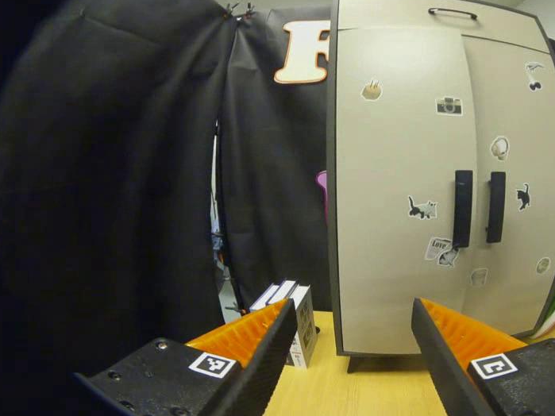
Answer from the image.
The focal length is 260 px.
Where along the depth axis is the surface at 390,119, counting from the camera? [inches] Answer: 14.0 in or so.
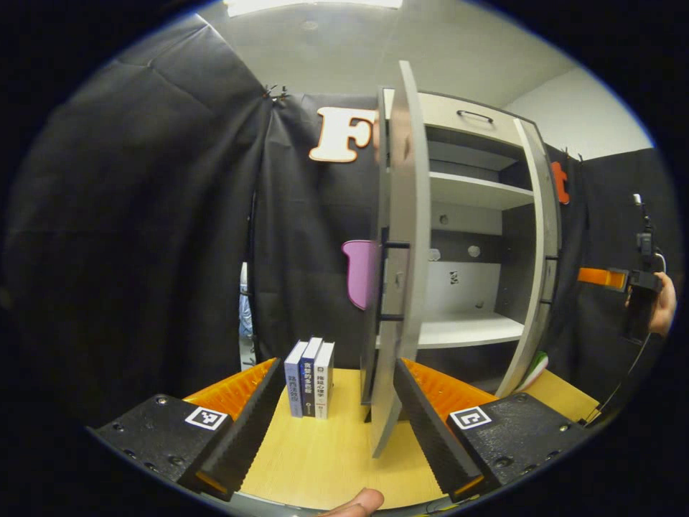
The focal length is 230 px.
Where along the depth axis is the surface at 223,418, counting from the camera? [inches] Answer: 2.3 in or so.
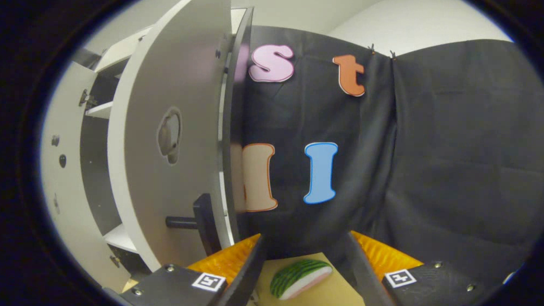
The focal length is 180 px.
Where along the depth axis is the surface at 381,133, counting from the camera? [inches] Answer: 30.8 in or so.
